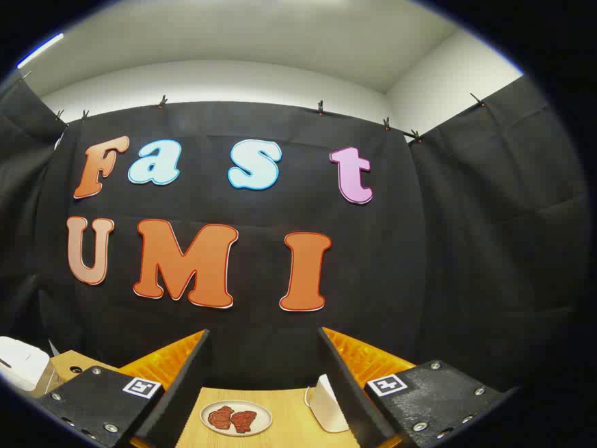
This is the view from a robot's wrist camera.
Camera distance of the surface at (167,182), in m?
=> 0.700
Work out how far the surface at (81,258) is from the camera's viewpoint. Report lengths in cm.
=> 56.0
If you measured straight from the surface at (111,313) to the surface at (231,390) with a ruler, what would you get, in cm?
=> 57.5
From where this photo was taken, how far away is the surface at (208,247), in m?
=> 0.678
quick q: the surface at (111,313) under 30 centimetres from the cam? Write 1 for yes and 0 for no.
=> 0
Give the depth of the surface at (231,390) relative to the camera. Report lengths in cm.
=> 55.3
